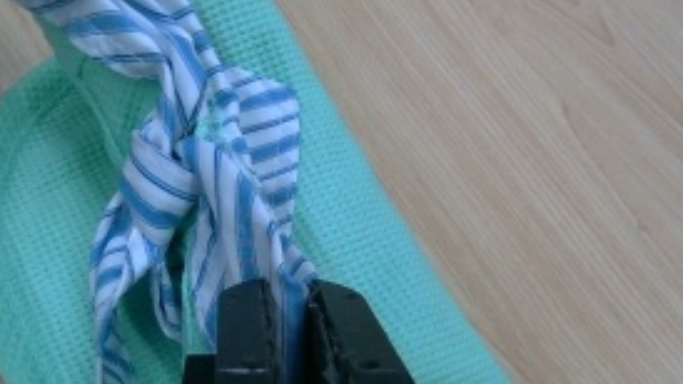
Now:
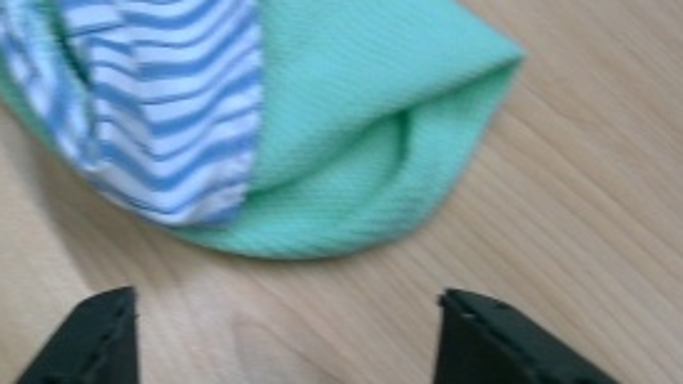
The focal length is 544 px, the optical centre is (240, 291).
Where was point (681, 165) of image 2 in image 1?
out of view
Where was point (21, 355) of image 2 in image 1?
out of view
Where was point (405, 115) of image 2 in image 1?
out of view
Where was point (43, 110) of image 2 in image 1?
moved
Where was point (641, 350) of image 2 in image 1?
out of view
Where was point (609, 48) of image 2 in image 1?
[585, 298]
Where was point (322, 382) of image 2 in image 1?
out of view
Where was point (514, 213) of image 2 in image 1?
out of view
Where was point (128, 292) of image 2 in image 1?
on the gripper
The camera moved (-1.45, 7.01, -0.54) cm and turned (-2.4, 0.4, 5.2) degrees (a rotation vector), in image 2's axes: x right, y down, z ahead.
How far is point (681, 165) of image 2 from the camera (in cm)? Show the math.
Same point in image 1: out of view, so can't triangulate
Depth by eye ≈ 17.5 cm
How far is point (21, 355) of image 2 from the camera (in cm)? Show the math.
Same point in image 1: out of view, so can't triangulate
Depth by eye ≈ 12.7 cm
